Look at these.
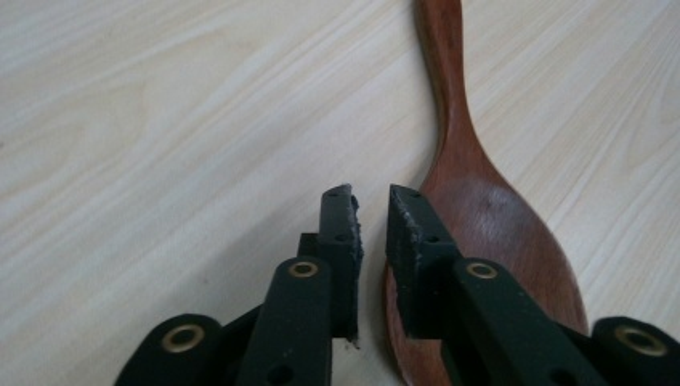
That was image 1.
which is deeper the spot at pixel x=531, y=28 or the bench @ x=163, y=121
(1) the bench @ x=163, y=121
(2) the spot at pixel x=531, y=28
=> (2) the spot at pixel x=531, y=28
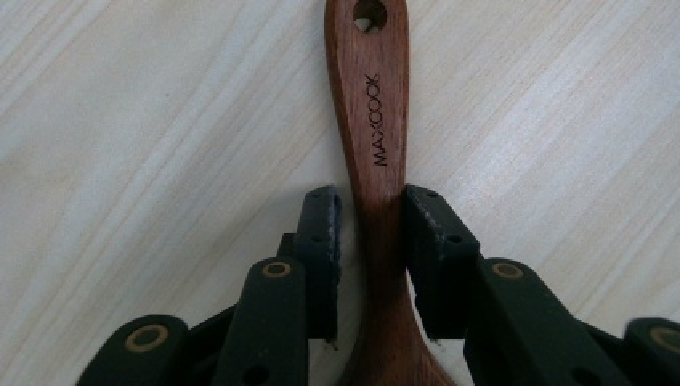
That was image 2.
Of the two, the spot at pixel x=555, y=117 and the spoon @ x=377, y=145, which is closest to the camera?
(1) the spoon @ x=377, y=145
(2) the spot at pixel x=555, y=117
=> (1) the spoon @ x=377, y=145
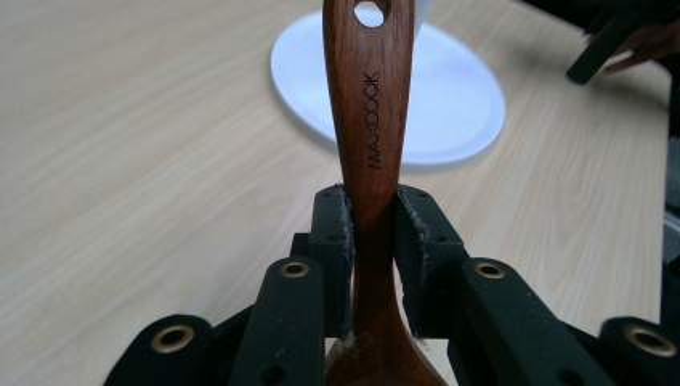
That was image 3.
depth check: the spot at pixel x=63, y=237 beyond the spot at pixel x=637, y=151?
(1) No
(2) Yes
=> (1) No
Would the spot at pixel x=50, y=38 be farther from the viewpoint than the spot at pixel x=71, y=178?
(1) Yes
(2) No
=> (1) Yes
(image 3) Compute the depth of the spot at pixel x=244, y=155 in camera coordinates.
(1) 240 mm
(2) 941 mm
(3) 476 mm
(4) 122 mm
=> (1) 240 mm
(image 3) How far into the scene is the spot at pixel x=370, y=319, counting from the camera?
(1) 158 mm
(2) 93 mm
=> (2) 93 mm
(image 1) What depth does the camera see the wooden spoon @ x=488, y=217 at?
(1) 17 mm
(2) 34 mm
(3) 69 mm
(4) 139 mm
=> (4) 139 mm
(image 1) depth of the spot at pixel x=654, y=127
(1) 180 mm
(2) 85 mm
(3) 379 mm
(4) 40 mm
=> (1) 180 mm
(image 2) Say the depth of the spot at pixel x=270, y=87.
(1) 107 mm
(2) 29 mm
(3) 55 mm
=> (1) 107 mm
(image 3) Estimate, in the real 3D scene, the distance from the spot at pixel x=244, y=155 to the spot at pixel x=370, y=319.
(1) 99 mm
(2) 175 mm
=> (2) 175 mm
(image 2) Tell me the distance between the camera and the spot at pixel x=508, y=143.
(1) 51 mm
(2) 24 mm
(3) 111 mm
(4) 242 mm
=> (3) 111 mm
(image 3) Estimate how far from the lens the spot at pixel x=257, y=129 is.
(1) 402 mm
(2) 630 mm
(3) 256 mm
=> (3) 256 mm
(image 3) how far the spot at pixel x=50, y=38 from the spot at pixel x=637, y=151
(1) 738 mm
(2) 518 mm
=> (2) 518 mm
